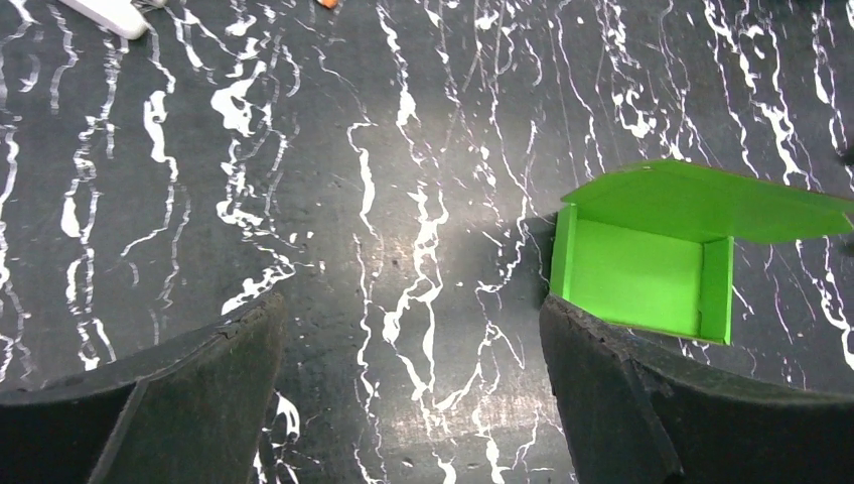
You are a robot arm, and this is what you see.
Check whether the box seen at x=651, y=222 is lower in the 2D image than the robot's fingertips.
Nope

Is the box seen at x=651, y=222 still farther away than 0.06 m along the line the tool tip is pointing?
Yep

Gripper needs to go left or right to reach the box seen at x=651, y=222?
right

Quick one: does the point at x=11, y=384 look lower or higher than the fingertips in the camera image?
Lower

